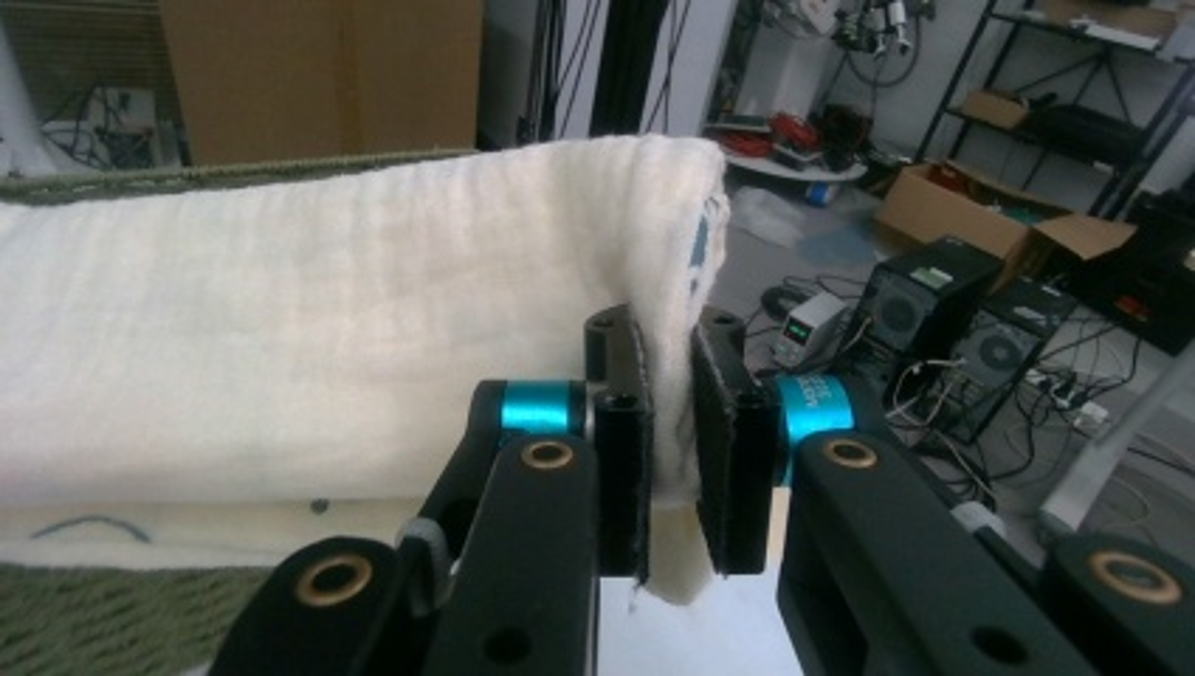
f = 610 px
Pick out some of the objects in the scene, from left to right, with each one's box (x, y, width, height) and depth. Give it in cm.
1. green woven mat: [0, 566, 268, 110], 21.6 cm
2. green woven mat: [0, 149, 473, 57], 35.2 cm
3. large brown cardboard box: [161, 0, 321, 163], 146.1 cm
4. black speaker: [834, 237, 169, 171], 140.5 cm
5. open cardboard box: [877, 163, 259, 121], 233.0 cm
6. black metal shelf: [916, 0, 279, 217], 220.3 cm
7. black speaker: [919, 279, 158, 163], 136.5 cm
8. black speaker: [1071, 192, 124, 163], 210.2 cm
9. white power adapter: [1071, 400, 39, 34], 164.8 cm

